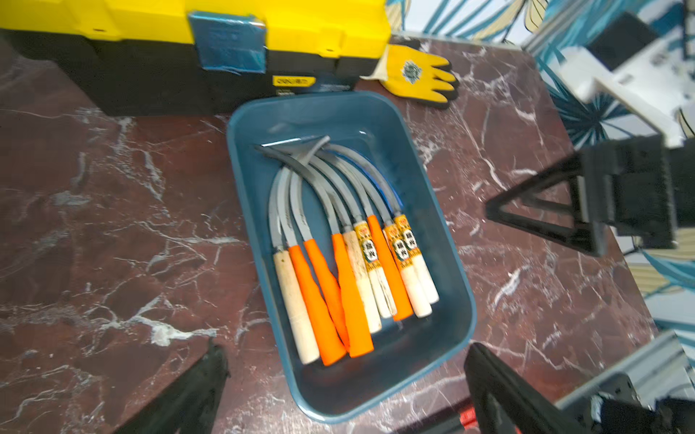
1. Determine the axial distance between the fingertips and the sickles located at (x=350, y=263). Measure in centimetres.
about 20.9 cm
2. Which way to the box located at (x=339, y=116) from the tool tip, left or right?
left
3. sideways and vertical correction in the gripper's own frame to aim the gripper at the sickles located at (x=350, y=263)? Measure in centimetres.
right: 0.6 cm, then down: 11.7 cm
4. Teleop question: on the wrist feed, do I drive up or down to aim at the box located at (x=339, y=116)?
up
